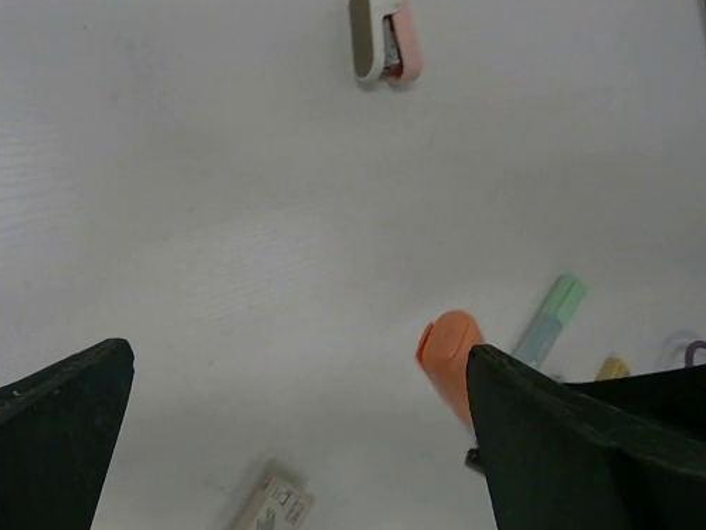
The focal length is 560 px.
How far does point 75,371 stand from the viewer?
113 mm

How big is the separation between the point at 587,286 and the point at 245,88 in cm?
32.3

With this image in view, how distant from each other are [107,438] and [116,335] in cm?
17.1

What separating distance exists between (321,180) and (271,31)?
0.318 feet

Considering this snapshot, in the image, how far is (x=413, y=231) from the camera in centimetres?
39.1

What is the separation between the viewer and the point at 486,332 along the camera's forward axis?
0.417m

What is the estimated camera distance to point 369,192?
1.229ft

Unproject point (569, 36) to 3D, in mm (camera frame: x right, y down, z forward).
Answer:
(184, -195, 492)

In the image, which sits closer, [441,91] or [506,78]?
[441,91]

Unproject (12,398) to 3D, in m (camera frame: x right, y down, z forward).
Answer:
(-0.061, 0.024, 0.095)

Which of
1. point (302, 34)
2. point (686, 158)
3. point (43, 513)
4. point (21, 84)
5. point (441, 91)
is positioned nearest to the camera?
point (43, 513)

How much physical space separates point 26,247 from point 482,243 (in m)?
0.303

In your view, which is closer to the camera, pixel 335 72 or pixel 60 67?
pixel 60 67

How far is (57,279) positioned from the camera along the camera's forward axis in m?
0.274

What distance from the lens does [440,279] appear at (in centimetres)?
39.9

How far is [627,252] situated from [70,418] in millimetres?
501

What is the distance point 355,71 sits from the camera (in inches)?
14.84

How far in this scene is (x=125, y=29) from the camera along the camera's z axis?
0.303 m

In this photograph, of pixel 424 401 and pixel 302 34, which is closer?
pixel 302 34

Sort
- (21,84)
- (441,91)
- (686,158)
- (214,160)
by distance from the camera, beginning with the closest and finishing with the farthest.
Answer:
(21,84), (214,160), (441,91), (686,158)

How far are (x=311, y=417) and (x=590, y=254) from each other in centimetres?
28.8

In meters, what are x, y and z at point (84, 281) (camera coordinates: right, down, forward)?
(-0.140, 0.008, 0.280)

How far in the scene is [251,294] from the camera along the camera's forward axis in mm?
326
